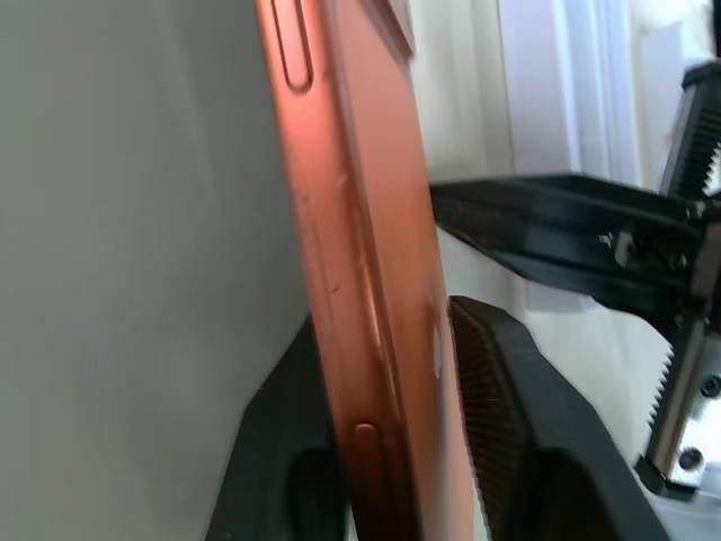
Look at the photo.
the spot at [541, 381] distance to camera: 6.4 cm
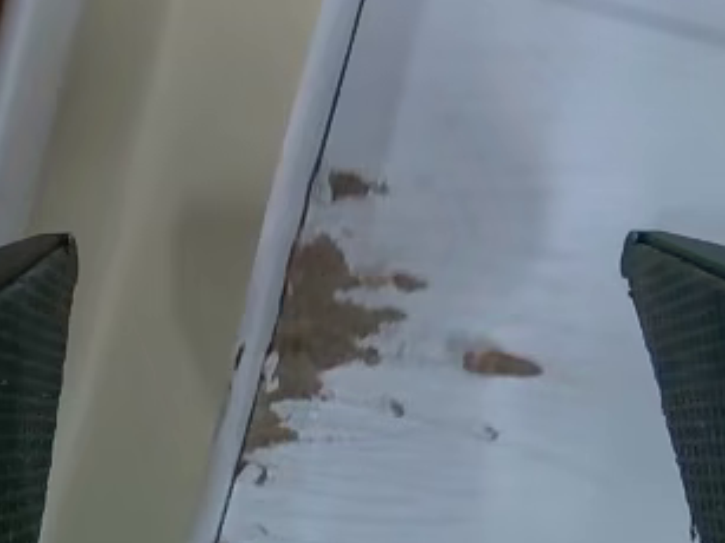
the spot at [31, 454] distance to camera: 8.4 cm
